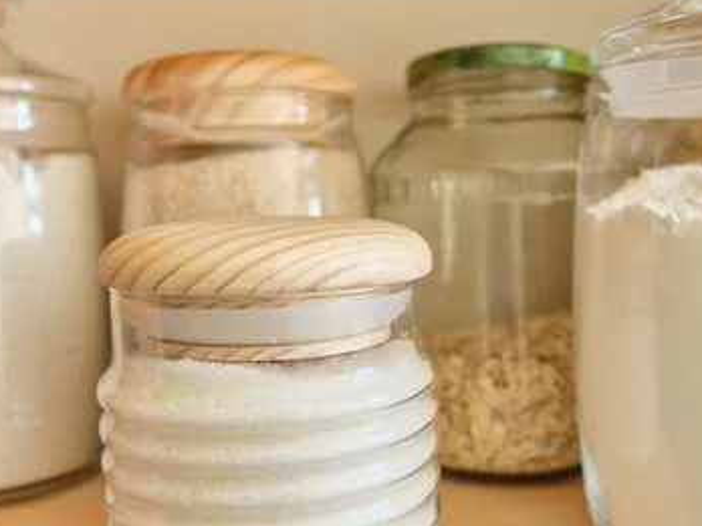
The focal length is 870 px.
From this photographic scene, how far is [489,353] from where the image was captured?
0.54m

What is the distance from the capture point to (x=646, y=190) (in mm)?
420

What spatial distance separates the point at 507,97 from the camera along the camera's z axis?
0.57m

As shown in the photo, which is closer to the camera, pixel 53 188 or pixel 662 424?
pixel 662 424

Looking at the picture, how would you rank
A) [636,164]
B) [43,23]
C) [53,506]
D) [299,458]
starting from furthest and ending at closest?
[43,23], [53,506], [636,164], [299,458]

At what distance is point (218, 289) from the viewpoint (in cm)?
35

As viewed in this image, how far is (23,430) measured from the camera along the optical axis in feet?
1.75

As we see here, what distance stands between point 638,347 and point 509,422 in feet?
0.45

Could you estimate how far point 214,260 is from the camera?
351 millimetres

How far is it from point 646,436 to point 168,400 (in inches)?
8.7

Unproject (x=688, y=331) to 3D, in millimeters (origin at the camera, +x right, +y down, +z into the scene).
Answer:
(152, 31, 383)

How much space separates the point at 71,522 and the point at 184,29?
38 centimetres

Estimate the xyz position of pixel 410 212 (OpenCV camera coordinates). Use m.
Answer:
(0.04, -0.03, 0.58)

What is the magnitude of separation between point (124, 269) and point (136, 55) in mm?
369

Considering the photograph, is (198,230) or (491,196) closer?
(198,230)

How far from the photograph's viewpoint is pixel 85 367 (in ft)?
1.83

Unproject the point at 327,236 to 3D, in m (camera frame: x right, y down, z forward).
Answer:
(-0.01, -0.01, 0.36)

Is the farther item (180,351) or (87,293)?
(87,293)

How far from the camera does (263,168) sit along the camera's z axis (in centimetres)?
51

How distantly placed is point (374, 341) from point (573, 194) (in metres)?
0.22

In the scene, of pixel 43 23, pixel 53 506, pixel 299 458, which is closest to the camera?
pixel 299 458

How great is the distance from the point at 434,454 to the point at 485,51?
252 millimetres

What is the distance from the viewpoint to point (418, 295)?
571 millimetres
